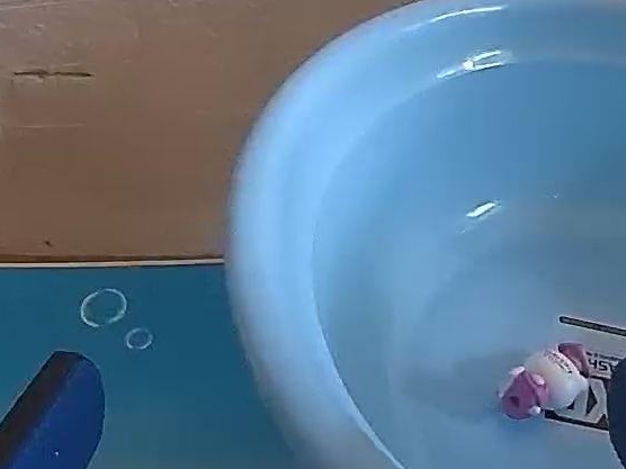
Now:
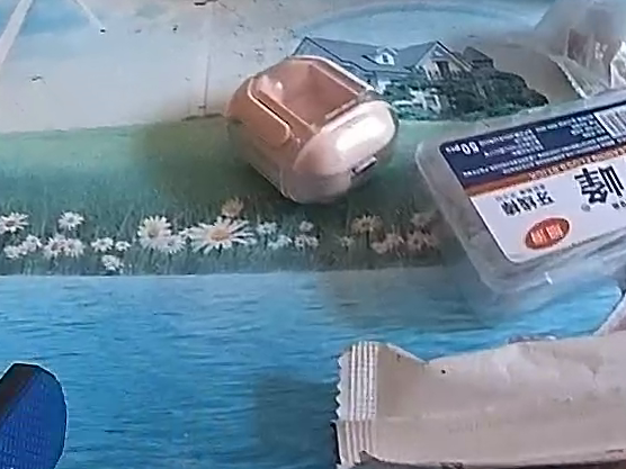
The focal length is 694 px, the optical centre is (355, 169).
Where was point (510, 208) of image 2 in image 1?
out of view
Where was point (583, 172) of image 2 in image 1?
out of view
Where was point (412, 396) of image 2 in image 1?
out of view
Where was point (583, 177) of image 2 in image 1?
out of view
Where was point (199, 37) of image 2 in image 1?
out of view
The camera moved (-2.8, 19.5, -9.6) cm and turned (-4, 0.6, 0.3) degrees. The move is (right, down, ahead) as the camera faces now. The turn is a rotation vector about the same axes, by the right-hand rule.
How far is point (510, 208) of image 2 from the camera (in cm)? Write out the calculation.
In image 1: out of view, so can't triangulate
Estimated depth ≈ 17.1 cm
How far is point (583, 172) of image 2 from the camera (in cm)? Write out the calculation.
In image 1: out of view, so can't triangulate
Estimated depth ≈ 18.1 cm
